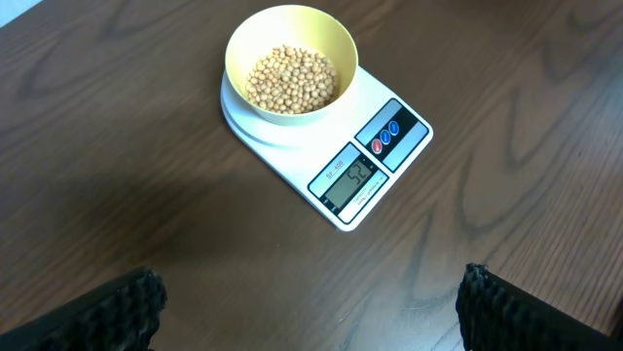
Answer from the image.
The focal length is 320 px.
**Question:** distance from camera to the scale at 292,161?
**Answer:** Around 31.4 centimeters.

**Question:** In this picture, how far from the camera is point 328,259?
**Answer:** Around 30.6 centimeters.

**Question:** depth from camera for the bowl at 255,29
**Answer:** Around 30.3 centimeters.

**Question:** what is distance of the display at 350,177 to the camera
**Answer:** Around 31.6 centimeters.

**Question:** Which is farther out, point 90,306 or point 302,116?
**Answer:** Point 302,116.

